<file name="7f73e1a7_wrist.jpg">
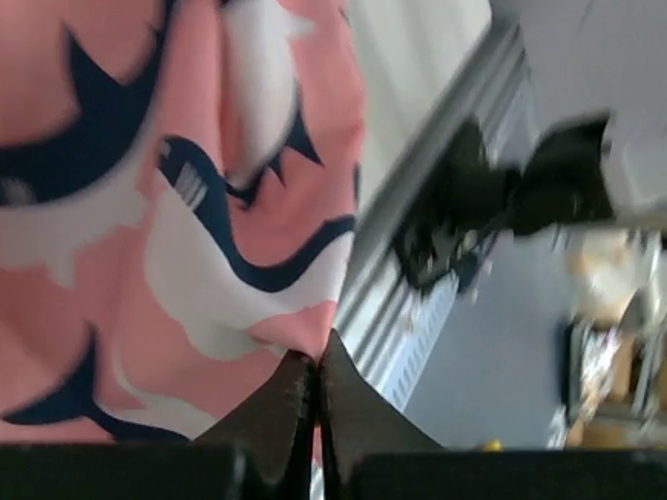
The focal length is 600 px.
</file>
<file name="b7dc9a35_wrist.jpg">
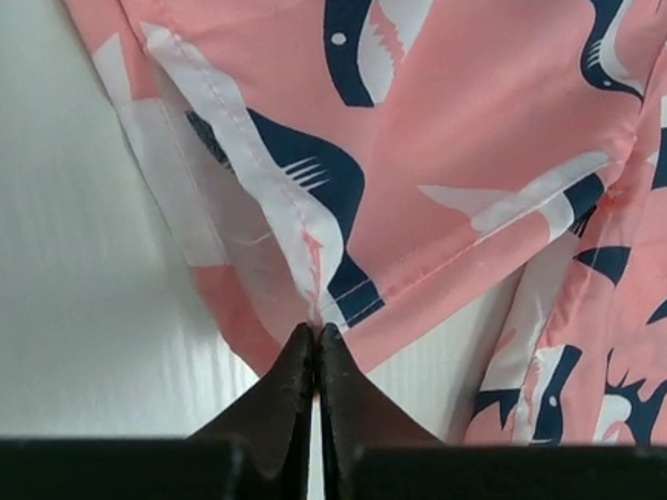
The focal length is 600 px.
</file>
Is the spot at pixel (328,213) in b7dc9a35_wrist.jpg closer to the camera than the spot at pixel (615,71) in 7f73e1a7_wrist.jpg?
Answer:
Yes
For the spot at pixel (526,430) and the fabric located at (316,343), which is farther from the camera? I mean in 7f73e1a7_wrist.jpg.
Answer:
spot at pixel (526,430)
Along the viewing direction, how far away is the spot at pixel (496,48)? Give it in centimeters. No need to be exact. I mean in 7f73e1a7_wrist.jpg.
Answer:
69
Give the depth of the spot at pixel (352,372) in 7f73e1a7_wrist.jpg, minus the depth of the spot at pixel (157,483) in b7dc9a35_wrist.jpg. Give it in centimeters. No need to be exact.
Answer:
8
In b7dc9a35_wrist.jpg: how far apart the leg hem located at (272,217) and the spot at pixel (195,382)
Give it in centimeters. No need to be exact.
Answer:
6
